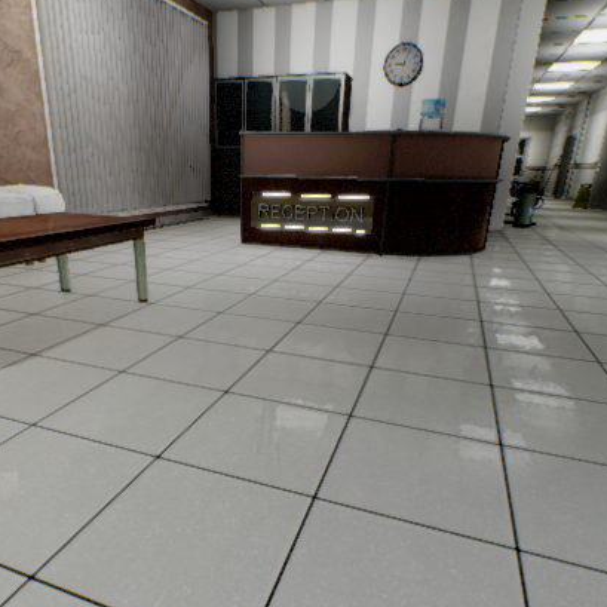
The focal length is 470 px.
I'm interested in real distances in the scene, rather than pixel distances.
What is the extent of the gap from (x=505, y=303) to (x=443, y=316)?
2.16 ft

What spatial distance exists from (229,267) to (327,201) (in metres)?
1.49

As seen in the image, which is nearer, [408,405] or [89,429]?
[89,429]

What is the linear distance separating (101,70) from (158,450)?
18.6 ft

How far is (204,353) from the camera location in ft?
7.36

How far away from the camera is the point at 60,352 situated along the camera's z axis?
2161 mm

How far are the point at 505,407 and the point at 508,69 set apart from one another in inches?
278

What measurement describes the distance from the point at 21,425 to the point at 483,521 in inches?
57.8

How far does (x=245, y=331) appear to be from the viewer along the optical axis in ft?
8.51

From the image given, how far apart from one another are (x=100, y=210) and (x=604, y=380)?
18.3 ft

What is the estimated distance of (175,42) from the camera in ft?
23.6

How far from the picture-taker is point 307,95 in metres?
7.78

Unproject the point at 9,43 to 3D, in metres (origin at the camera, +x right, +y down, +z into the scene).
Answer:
(-2.89, -2.52, 4.63)

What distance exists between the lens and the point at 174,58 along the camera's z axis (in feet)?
23.7

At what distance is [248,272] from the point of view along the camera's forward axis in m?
4.13

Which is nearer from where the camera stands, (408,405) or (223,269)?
(408,405)

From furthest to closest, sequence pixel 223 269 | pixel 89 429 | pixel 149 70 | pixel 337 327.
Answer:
pixel 149 70 → pixel 223 269 → pixel 337 327 → pixel 89 429

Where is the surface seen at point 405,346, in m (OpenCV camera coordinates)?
(0.51, 0.23, 2.49)

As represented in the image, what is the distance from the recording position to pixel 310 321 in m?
2.84

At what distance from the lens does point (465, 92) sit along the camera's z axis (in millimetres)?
7709

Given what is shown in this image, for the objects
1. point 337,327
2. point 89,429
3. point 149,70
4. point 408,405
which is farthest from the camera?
point 149,70

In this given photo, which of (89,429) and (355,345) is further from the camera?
(355,345)

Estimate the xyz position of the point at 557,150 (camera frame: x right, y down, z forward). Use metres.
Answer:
(10.39, -6.20, 21.57)
